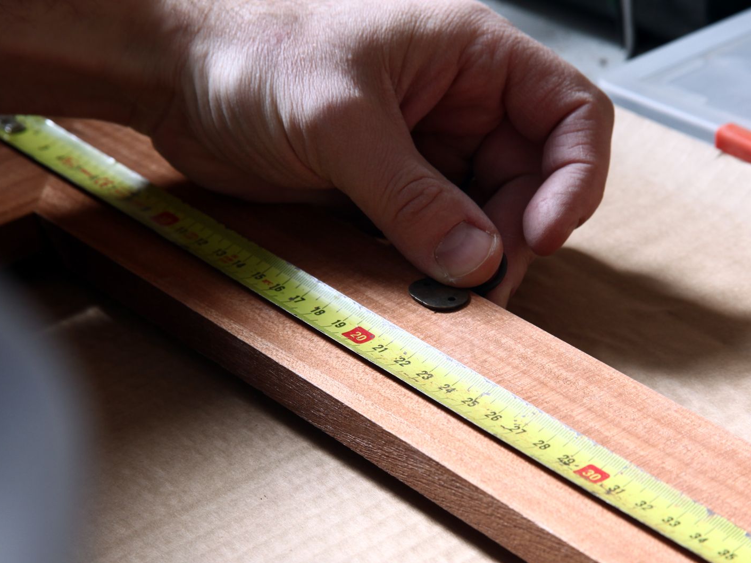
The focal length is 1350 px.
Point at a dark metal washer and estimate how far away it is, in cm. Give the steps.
Position in the image: (438, 295)
Edges: (409, 289), (468, 301)
Apparent span = sqrt((468 - 409)^2 + (301 - 289)^2) = 60 px
Actual span ≈ 2.0 cm
Depth = focal length * actual span / apparent span = 1350 * 2.0 / 60 = 45.0 cm
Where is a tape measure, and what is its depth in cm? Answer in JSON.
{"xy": [440, 378], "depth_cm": 41.5}
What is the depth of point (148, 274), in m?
0.462
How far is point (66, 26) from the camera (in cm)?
48.3
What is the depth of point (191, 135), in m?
0.502
